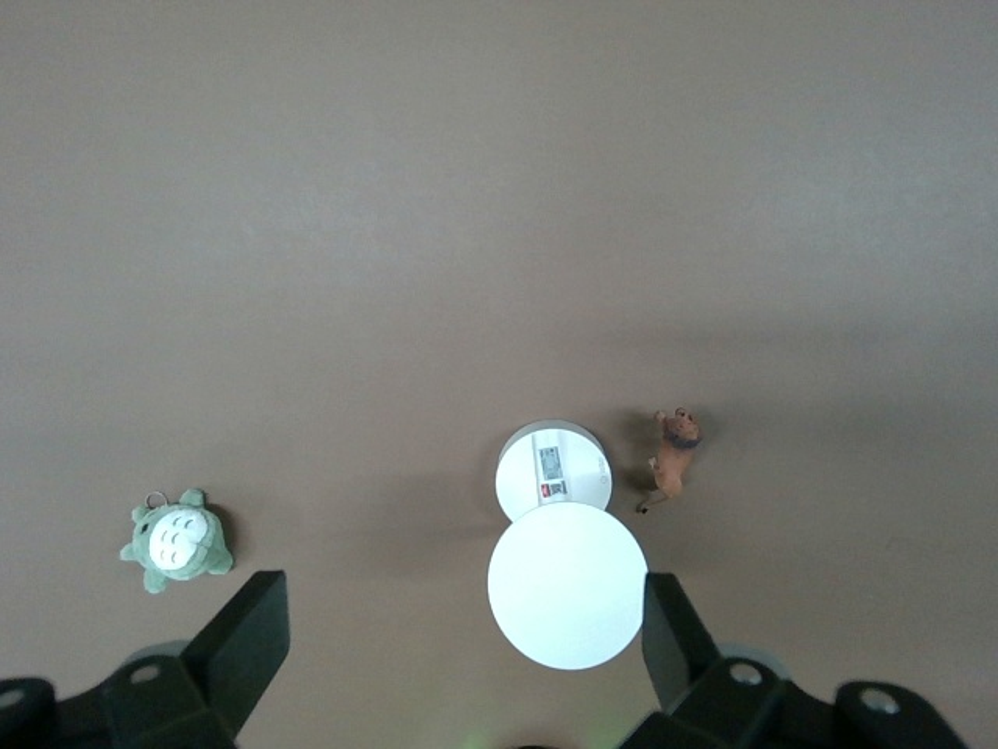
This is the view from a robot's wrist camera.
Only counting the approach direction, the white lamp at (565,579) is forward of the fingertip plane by 270 millimetres.
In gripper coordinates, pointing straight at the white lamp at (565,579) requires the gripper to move down.
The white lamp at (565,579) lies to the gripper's right.
